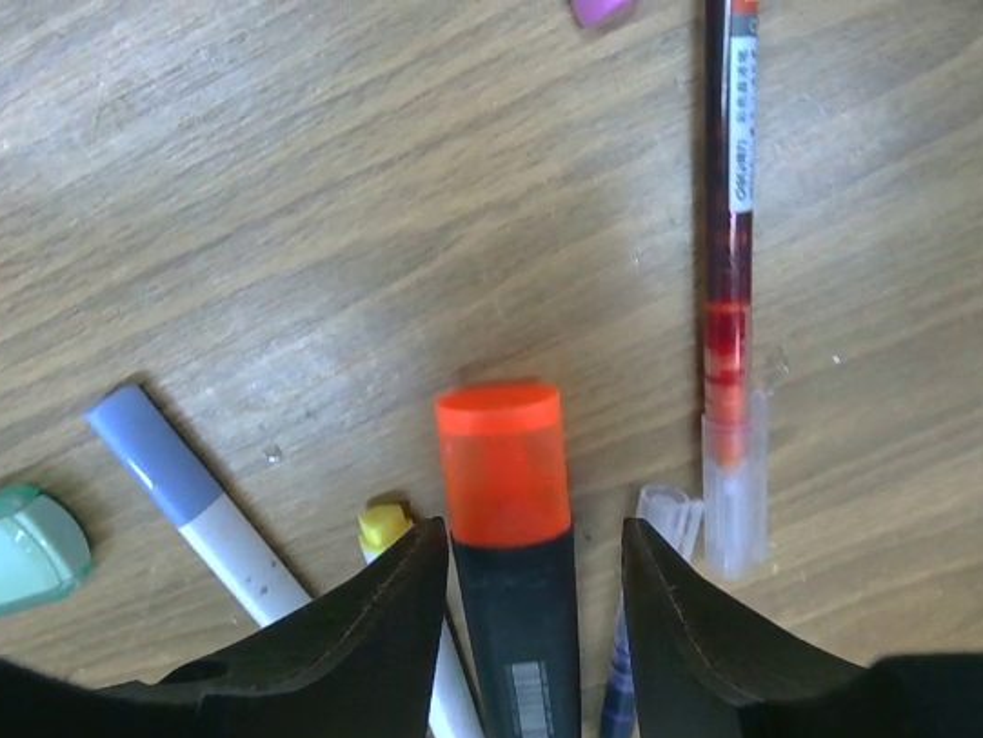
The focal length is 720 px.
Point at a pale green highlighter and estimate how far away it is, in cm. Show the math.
Position in the image: (33, 558)
Endpoints: (32, 488), (32, 604)
Span in the image = 604 − 488 = 116 px
Real span ≈ 2.7 cm
Depth = focal length × real span / span in the image = 720 × 2.7 / 116 = 16.8 cm
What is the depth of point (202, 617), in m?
0.18
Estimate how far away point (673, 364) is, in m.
0.16
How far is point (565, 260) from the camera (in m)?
0.15
